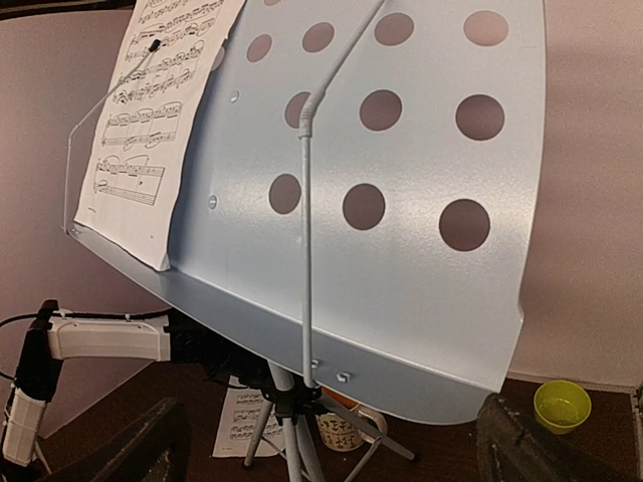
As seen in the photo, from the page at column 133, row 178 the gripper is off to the right.
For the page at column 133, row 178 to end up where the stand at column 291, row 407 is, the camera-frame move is 11.8cm right, 20.6cm down and 6.0cm forward.
